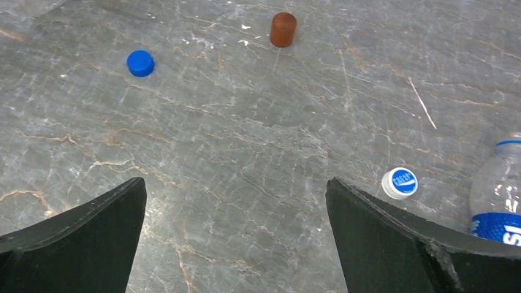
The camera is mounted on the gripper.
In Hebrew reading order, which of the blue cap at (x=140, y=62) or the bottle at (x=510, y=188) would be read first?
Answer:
the bottle
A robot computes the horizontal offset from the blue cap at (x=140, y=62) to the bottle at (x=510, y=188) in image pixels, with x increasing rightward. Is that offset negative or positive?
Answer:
positive
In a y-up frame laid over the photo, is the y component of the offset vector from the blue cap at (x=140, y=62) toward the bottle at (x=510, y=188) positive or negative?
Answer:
negative
